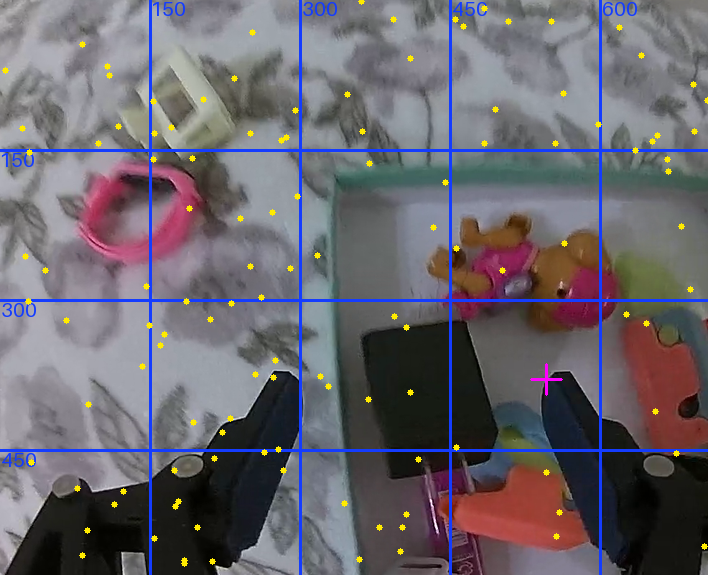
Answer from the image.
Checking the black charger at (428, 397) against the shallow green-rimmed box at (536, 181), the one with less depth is the black charger.
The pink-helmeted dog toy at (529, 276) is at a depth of 17.1 cm.
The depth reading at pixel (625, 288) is 18.1 cm.
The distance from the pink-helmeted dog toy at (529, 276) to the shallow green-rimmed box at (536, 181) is 5.2 cm.
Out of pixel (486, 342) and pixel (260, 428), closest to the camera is pixel (260, 428).
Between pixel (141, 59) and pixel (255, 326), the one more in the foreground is pixel (255, 326).
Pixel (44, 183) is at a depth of 21.3 cm.
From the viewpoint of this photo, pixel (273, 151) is 21.6 cm away.
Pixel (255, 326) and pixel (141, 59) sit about 19.1 cm from each other.
